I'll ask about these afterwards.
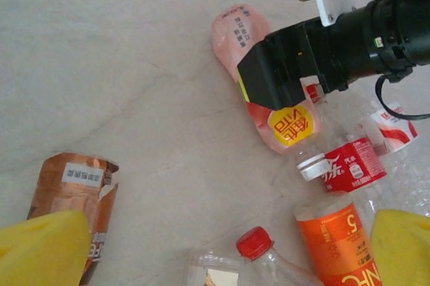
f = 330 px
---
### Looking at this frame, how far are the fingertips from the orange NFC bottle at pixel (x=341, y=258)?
Around 9.8 in.

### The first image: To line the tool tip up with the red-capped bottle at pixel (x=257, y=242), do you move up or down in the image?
Down.

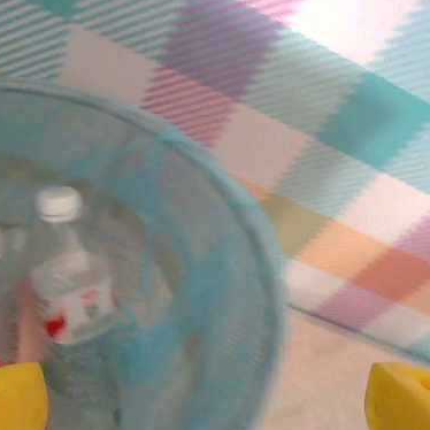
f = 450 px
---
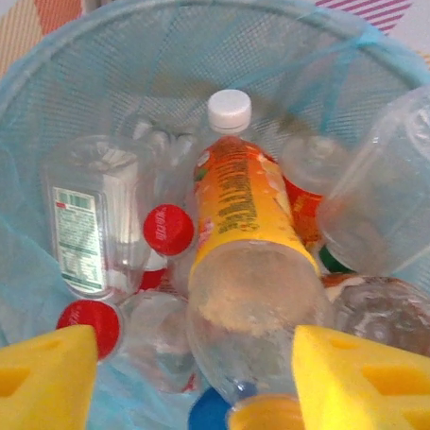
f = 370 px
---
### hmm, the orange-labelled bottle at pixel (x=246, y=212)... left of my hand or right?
Right.

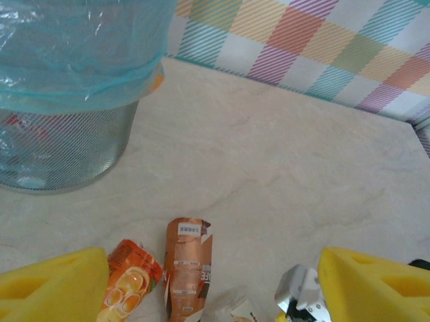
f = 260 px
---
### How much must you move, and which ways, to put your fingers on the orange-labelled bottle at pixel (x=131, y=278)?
Left: 3.3 in, then down: 6.1 in, then forward: 4.9 in.

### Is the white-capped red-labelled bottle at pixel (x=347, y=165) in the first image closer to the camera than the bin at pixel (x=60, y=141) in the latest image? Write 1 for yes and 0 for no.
0

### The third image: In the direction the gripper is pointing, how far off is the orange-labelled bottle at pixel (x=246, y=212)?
Around 3.8 in.

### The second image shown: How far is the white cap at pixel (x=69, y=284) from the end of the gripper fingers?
Around 11.2 in.

